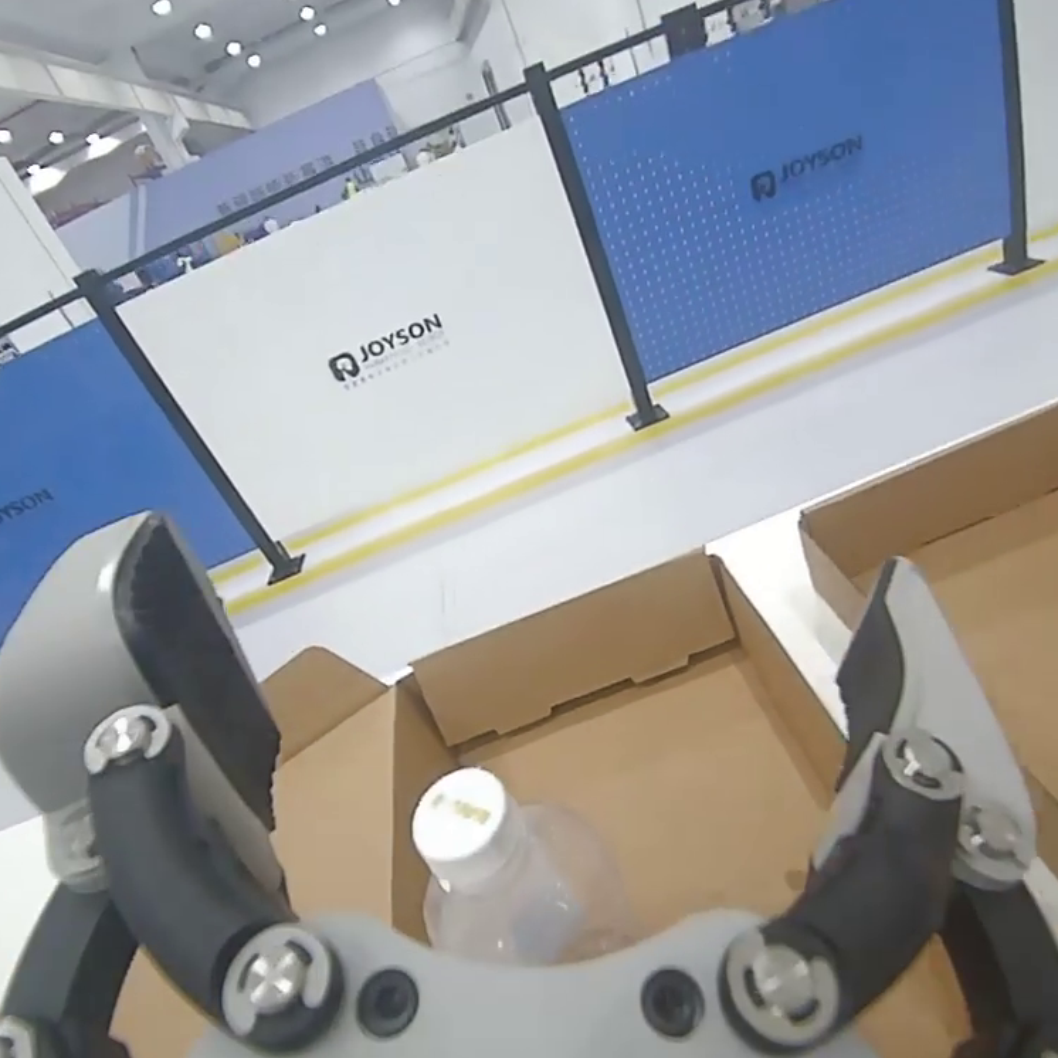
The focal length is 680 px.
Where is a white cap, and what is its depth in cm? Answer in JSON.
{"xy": [464, 823], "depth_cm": 19.2}
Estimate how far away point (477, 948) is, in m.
0.205
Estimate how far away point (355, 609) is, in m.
2.218
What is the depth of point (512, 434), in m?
2.572
